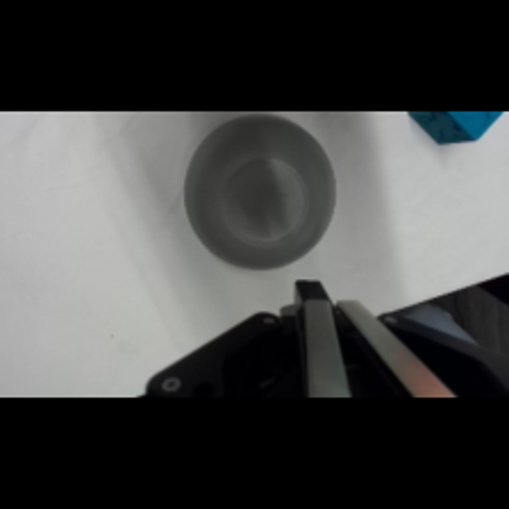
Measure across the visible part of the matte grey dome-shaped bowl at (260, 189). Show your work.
Actual size ≈ 16.1 cm
Edge pixels: (187, 193), (335, 193)
Apparent size = 335 - 187 = 148 px
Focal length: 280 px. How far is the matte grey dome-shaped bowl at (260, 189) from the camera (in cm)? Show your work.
Depth = focal length · actual size / apparent size = 280 · 16.1 / 148 = 30.5 cm
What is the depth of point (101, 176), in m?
0.309
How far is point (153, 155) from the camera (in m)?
0.306
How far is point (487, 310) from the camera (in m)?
1.322
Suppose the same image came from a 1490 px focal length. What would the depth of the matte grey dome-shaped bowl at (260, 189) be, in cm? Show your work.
Depth = focal length · actual size / apparent size = 1490 · 16.1 / 148 = 162.1 cm
